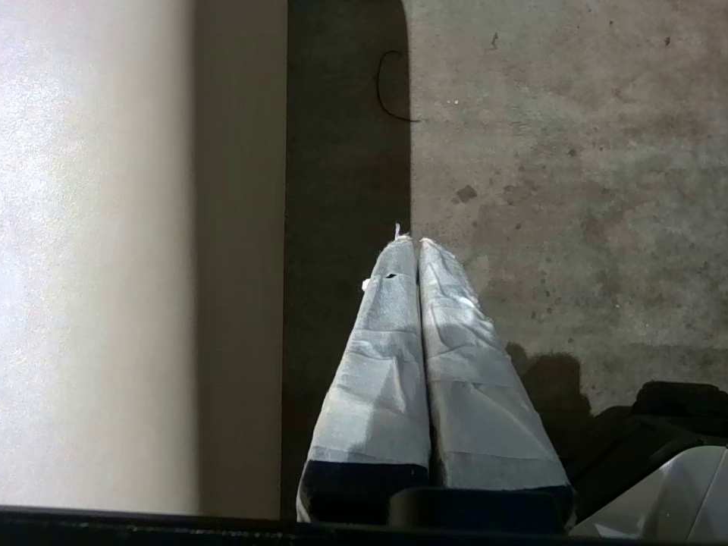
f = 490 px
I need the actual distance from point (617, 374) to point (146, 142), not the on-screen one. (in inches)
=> 23.5
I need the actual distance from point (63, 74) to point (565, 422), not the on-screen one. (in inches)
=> 24.0
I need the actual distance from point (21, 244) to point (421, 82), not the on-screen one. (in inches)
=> 20.5
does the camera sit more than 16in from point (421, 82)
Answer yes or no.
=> yes
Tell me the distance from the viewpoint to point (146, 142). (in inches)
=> 7.5
